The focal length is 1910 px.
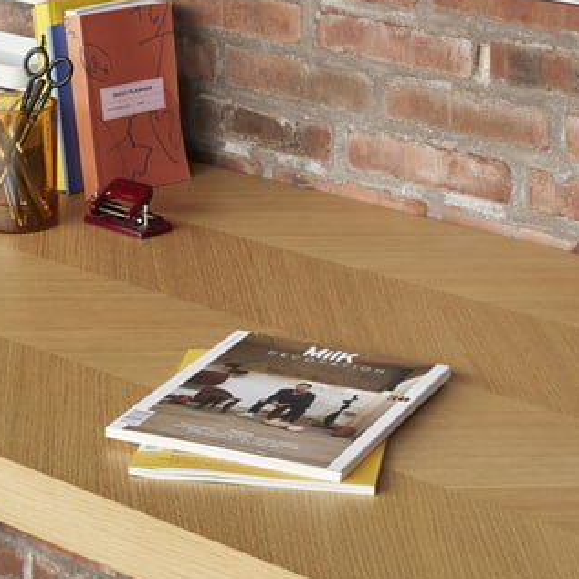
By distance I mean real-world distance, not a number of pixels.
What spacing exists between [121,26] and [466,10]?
430 mm

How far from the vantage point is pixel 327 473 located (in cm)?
157

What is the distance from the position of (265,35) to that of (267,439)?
0.90m

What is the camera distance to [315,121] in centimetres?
240

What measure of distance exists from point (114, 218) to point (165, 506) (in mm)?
742

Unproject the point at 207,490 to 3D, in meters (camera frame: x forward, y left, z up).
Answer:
(1.58, 0.07, -0.17)

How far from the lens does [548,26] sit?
2154 mm

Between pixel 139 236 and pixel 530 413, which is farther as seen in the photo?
pixel 139 236

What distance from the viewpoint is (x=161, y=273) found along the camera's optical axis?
209cm

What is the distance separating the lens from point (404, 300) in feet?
6.65

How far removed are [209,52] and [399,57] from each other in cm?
29

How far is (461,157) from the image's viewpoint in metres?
2.28

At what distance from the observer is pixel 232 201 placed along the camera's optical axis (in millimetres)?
2363

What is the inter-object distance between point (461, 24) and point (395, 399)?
2.14 ft

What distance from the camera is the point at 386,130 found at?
234 centimetres

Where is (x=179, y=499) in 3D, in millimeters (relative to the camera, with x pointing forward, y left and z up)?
(1562, 90, -173)

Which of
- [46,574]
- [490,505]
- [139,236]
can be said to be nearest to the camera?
[490,505]

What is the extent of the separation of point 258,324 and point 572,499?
471 mm

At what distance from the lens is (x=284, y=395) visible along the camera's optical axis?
1716 millimetres

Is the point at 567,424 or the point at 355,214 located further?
the point at 355,214

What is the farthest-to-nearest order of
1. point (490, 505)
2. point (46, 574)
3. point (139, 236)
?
point (46, 574), point (139, 236), point (490, 505)

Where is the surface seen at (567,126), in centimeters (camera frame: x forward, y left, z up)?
(218, -31, 18)

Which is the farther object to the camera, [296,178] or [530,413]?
[296,178]
